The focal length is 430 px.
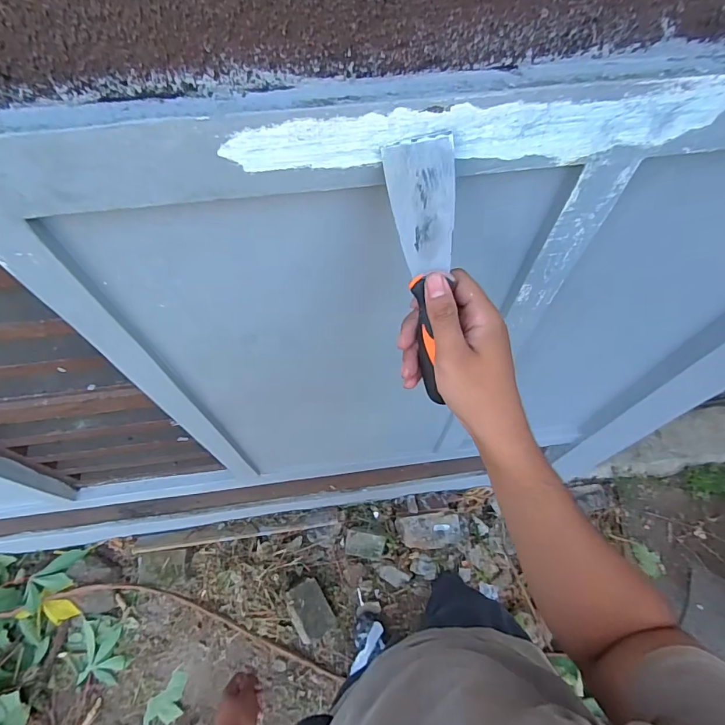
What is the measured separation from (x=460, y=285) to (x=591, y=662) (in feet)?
1.149

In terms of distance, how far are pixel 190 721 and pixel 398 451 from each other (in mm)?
1078

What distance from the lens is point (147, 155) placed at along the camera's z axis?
284mm

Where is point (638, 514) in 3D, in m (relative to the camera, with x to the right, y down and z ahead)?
(1.017, 0.559, 1.568)

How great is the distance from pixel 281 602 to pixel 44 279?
1270 mm

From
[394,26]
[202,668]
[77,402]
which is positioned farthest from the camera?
[202,668]

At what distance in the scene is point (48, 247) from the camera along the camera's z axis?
0.347m

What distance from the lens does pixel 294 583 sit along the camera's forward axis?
1369 mm

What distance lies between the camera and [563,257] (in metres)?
0.440

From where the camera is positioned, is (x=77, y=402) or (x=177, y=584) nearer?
(x=77, y=402)

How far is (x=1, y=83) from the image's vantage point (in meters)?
0.257

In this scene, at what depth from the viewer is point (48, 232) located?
1.108 feet

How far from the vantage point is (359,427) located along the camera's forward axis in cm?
99.2

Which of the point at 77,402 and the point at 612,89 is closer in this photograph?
the point at 612,89

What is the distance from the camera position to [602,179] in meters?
0.357

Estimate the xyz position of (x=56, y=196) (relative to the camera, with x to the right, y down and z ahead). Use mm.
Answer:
(-219, -119, 306)

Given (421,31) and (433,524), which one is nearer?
(421,31)

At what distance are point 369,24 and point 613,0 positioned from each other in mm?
151

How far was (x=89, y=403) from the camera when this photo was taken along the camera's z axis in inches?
26.17

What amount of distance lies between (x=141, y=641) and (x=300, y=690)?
52.7cm

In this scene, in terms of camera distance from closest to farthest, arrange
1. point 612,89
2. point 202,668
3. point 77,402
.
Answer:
point 612,89
point 77,402
point 202,668

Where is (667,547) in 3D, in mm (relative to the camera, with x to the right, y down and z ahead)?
(1110, 675, 1552)

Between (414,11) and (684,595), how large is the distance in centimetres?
193.1
